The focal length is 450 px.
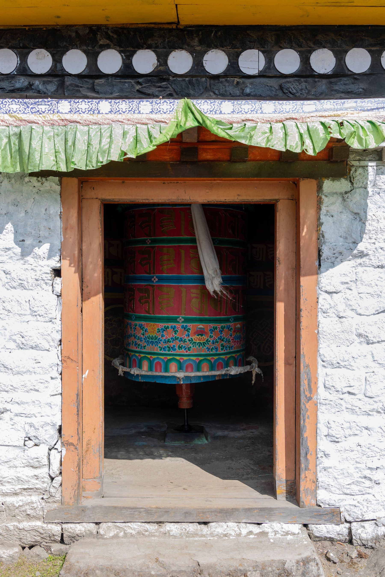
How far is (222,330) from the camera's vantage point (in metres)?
4.14

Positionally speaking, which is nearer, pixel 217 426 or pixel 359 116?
pixel 359 116

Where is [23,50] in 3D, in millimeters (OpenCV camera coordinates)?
(-1135, -1599, 3055)

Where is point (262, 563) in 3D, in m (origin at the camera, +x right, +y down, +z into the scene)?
(0.40, 1.57, 2.60)

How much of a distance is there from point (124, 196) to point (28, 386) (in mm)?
1358

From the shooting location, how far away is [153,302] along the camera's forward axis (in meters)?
4.10

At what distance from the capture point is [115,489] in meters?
3.18

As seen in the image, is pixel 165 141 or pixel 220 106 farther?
pixel 220 106

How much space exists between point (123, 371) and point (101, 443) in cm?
130

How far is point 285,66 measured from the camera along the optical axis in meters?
3.03

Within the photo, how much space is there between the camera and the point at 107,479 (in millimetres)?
3373

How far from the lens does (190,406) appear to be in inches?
176

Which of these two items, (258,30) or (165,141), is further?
(258,30)

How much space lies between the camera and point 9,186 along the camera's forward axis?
2848 mm

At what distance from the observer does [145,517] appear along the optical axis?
2900mm

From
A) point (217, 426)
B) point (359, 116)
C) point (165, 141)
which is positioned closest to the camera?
point (165, 141)

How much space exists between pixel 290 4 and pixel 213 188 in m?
1.24

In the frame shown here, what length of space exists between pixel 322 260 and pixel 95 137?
155 centimetres

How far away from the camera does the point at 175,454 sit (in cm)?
403

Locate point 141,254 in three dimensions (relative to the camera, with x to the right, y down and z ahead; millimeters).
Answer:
(-468, -315, 4203)

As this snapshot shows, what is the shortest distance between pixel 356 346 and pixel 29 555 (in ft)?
8.05

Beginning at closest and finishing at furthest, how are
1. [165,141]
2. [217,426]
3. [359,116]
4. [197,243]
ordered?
1. [165,141]
2. [359,116]
3. [197,243]
4. [217,426]

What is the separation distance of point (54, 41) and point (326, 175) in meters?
2.01
